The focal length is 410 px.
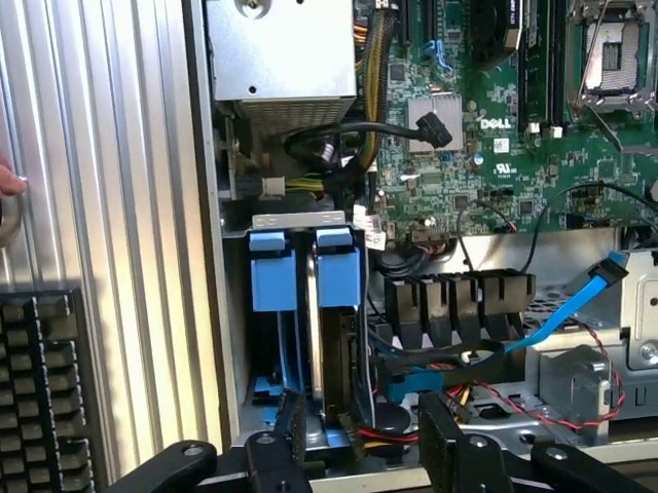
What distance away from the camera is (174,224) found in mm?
347

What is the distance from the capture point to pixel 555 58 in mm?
330

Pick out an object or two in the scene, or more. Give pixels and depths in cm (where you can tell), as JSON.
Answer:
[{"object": "blue data cable", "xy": [576, 302]}, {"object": "disk", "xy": [334, 344], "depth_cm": 21.1}, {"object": "ribbed table", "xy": [114, 205], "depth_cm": 34.0}, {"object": "motherboard", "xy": [494, 154], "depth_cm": 34.1}]

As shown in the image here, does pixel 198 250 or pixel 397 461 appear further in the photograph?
pixel 198 250

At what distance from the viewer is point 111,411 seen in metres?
0.360

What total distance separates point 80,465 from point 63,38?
0.348 meters

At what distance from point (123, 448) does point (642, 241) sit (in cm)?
51.8

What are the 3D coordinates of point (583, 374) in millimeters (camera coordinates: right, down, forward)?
(150, 73, 236)

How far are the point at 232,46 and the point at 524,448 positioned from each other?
0.855 ft

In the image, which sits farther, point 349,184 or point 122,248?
point 122,248

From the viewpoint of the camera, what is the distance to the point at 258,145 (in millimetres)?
254

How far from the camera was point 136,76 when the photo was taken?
1.081ft

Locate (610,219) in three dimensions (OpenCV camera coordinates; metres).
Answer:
(0.251, -0.028, 0.356)

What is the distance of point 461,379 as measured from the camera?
181 mm

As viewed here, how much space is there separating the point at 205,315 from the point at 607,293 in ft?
1.055

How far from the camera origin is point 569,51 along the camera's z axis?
0.335 meters

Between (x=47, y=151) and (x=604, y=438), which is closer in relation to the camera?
(x=604, y=438)

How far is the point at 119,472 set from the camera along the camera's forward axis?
367 millimetres
